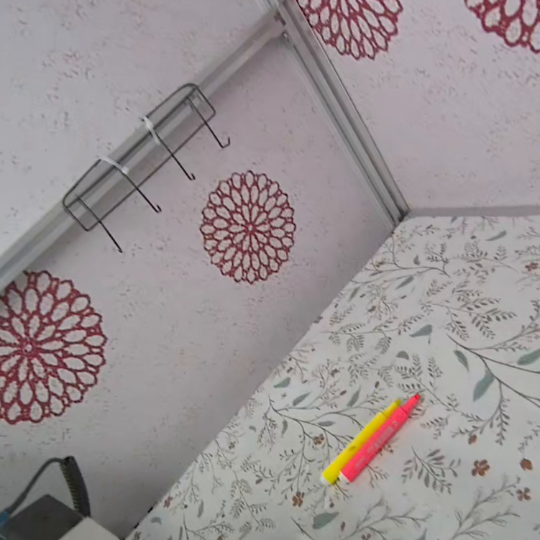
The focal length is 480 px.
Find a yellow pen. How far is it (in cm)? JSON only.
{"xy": [374, 425], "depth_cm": 53.6}
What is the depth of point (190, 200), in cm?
74.3
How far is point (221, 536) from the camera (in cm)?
58.9
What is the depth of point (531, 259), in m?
0.577
